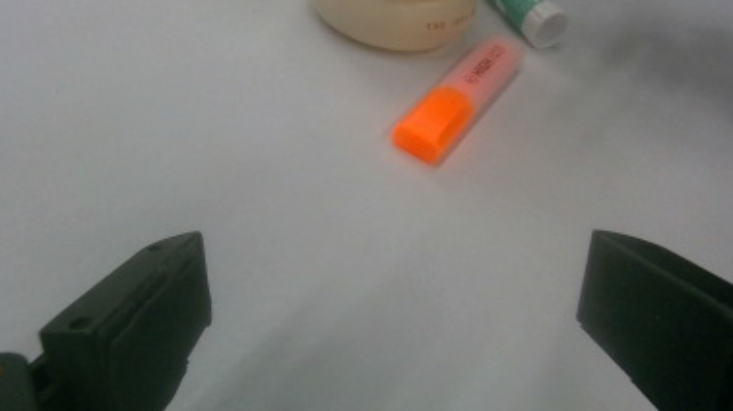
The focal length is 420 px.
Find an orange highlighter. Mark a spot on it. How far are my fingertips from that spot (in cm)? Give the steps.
Where the fingertips would meet: at (391, 247), depth ≈ 11.2 cm
Orange highlighter: at (433, 125), depth ≈ 18.9 cm
Ahead = object depth - fingertip depth = 18.9 - 11.2 = 7.7 cm
Right of the fingertips ≈ 2.6 cm
Down from the fingertips ≈ -5.0 cm
Distance = √(ahead² + right² + down²) = √(7.7² + 2.6² + (-5.0)²) = 9.5 cm
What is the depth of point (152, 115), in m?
0.18
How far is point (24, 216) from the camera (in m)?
0.15
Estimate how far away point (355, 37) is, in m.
0.23
